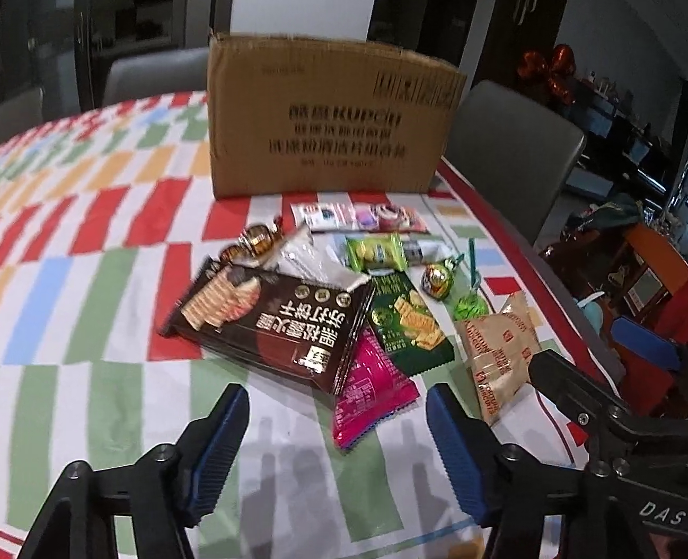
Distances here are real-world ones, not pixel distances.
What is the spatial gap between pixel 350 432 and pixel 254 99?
0.25m

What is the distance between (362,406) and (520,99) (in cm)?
83.1

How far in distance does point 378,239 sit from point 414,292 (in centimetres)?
4.7

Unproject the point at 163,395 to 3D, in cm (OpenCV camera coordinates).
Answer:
(-10.2, 6.3, 15.5)

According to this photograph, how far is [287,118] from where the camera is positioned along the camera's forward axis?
25.1 centimetres

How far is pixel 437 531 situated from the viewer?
12.1 cm

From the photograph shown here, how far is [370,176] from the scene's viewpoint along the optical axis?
0.32 m

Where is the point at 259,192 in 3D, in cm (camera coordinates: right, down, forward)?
(-8.1, -8.6, 30.1)

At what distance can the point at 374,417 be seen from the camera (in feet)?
0.52

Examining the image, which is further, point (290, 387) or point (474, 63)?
point (474, 63)

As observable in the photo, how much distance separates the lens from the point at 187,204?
283mm

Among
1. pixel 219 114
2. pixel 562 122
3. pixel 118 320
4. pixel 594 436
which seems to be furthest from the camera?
pixel 562 122

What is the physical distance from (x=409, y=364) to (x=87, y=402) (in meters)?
0.20

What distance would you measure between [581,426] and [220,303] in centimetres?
18.6

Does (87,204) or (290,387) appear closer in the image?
(290,387)

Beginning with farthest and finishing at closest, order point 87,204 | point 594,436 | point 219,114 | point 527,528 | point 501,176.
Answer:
point 501,176 > point 87,204 > point 219,114 > point 594,436 > point 527,528

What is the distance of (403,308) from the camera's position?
21.7cm

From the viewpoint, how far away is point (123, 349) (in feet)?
0.55

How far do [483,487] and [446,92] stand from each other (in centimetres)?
30.9

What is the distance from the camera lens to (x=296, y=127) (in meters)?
0.26

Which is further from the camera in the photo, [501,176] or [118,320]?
[501,176]

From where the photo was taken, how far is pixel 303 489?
132 millimetres

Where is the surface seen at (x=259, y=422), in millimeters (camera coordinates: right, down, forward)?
(-44, 75, 156)
